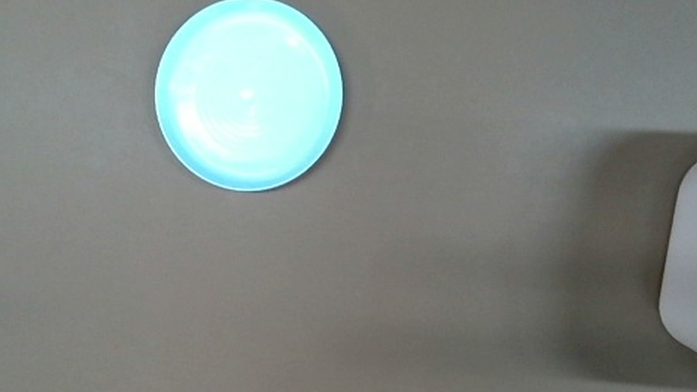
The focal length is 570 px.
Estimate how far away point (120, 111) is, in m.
0.588
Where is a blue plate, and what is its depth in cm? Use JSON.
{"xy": [250, 82], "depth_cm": 57.0}
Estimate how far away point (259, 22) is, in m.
0.559
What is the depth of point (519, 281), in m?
0.587
